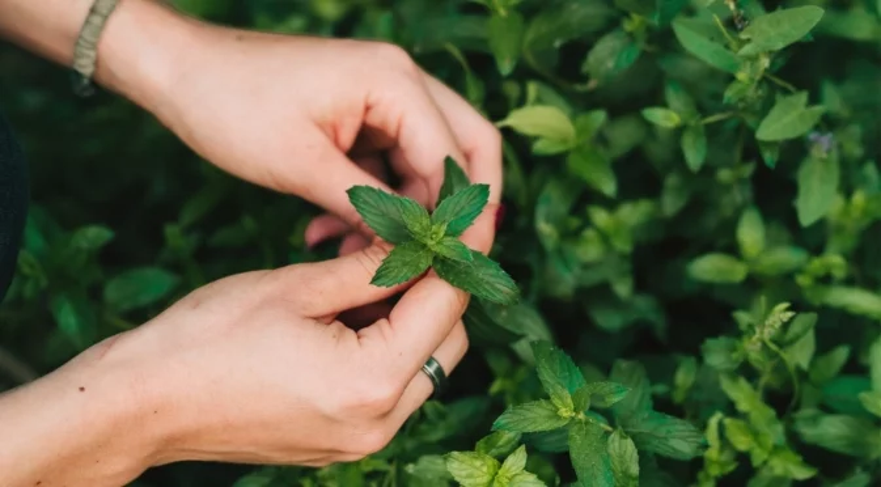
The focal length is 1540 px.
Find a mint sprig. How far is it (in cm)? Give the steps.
Position in the image: (435, 237)
Edges: (351, 187), (519, 289)
Size in the image = sqrt((519 - 351)^2 + (289 - 187)^2) = 197 px
Physical size: about 7.6 cm
Depth = focal length * physical size / size in the image = 1540 * 7.6 / 197 = 59.4 cm
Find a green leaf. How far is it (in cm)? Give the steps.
Position in the image: (779, 29)
Edges: (737, 53), (822, 11)
Size in the image = sqrt((822 - 737)^2 + (53 - 11)^2) = 95 px
Physical size: about 3.8 cm
Depth = focal length * physical size / size in the image = 1540 * 3.8 / 95 = 61.6 cm
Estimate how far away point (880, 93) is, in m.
0.716
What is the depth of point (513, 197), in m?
0.749
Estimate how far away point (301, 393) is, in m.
0.573
